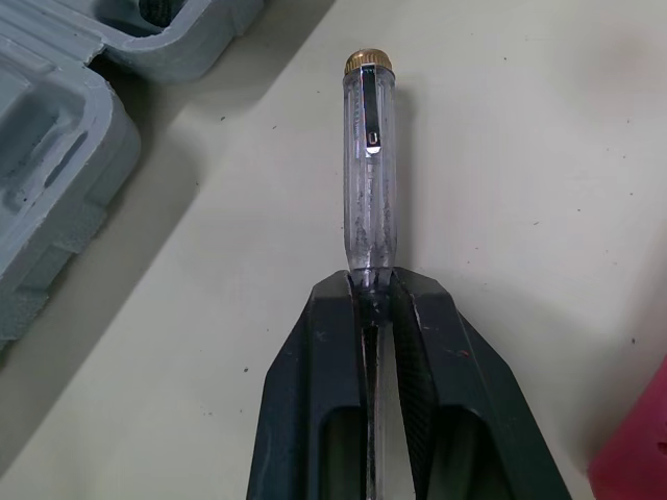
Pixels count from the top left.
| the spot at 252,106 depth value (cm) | 10.9 |
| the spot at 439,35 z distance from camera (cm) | 10.9 |
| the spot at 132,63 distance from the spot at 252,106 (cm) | 3.2 |
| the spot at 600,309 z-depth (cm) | 8.8 |
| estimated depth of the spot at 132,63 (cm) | 10.4 |
